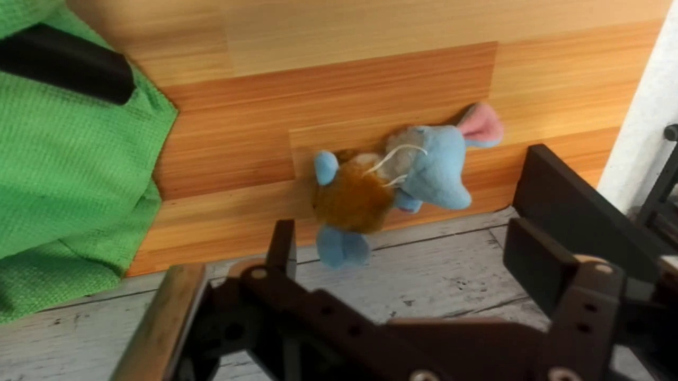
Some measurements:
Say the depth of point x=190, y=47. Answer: 163 mm
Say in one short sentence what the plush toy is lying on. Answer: The plush toy is lying on a wood-patterned surface.
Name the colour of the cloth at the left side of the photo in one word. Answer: Green
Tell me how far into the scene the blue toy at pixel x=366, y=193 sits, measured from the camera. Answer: 190 mm
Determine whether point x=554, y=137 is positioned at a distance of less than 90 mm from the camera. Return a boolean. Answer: false
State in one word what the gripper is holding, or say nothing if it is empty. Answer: Nothing
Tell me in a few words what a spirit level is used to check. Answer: Whether a surface is level
